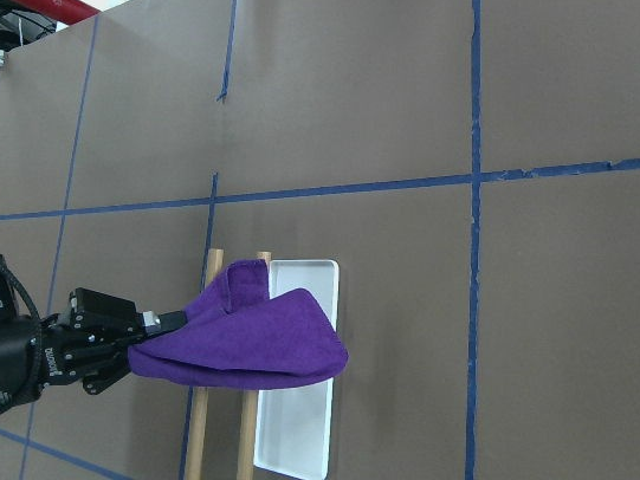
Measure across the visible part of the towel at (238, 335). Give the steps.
Actual size: about 12.7 cm
Opposite edges: (238, 261), (238, 388)
Apparent size = 388 - 261 = 127 px
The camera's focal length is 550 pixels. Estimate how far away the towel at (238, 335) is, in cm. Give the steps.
Depth = focal length * actual size / apparent size = 550 * 12.7 / 127 = 55.0 cm
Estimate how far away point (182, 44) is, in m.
0.916
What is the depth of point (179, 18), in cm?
93.4
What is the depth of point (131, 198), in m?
0.912
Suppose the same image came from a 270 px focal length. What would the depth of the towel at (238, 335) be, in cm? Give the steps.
Depth = focal length * actual size / apparent size = 270 * 12.7 / 127 = 27.0 cm
